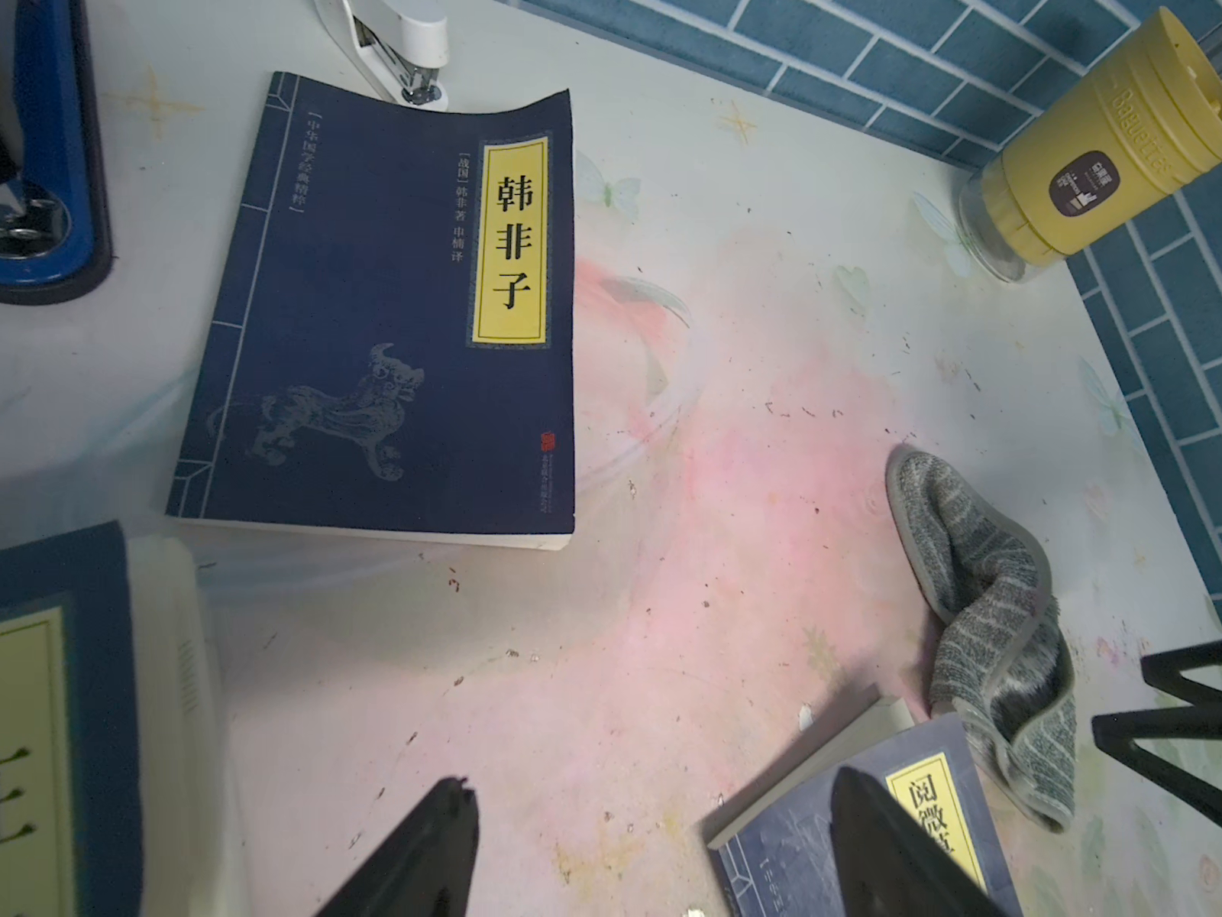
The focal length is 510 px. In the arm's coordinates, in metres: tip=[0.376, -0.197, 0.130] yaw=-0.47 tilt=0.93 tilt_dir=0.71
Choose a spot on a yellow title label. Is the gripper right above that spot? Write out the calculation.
Yellow title label: pixel (514, 170)
Going straight down, the gripper lands at: (511, 740)
Gap right in the image ~ -0.028 m
Gap up in the image ~ 0.217 m
Image right, in the arm's axes = (cos(yaw), sin(yaw)) = (cos(-0.47), sin(-0.47)) = (0.892, -0.453)
Image up, in the arm's axes = (-sin(yaw), cos(yaw)) = (0.453, 0.892)
Move = gap right * image right + gap up * image up = -0.028 * (0.892, -0.453) + 0.217 * (0.453, 0.892) = (0.073, 0.206) m
Goal = tip + move = (0.376, -0.197) + (0.073, 0.206) = (0.449, 0.009) m
Length of the move = sqrt(0.073**2 + 0.206**2) = 0.219 m
Lined up (within 0.02 m)? 0.219 >= 0.02, so no
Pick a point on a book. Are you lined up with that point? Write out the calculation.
Book: pixel (382, 403)
Going straight down, the gripper lands at: (511, 740)
Gap right in the image ~ -0.062 m
Gap up in the image ~ 0.111 m
Image right, in the arm's axes = (cos(yaw), sin(yaw)) = (cos(-0.47), sin(-0.47)) = (0.892, -0.453)
Image up, in the arm's axes = (-sin(yaw), cos(yaw)) = (0.453, 0.892)
Move = gap right * image right + gap up * image up = -0.062 * (0.892, -0.453) + 0.111 * (0.453, 0.892) = (-0.005, 0.127) m
Goal = tip + move = (0.376, -0.197) + (-0.005, 0.127) = (0.371, -0.070) m
Length of the move = sqrt((-0.005)**2 + 0.127**2) = 0.127 m
Lined up (within 0.02 m)? 0.127 >= 0.02, so no
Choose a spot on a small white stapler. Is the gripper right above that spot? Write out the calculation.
Small white stapler: pixel (387, 33)
Going straight down, the gripper lands at: (511, 740)
Gap right in the image ~ -0.084 m
Gap up in the image ~ 0.259 m
Image right, in the arm's axes = (cos(yaw), sin(yaw)) = (cos(-0.47), sin(-0.47)) = (0.892, -0.453)
Image up, in the arm's axes = (-sin(yaw), cos(yaw)) = (0.453, 0.892)
Move = gap right * image right + gap up * image up = -0.084 * (0.892, -0.453) + 0.259 * (0.453, 0.892) = (0.042, 0.269) m
Goal = tip + move = (0.376, -0.197) + (0.042, 0.269) = (0.418, 0.072) m
Length of the move = sqrt(0.042**2 + 0.269**2) = 0.272 m
Lined up (within 0.02 m)? 0.272 >= 0.02, so no
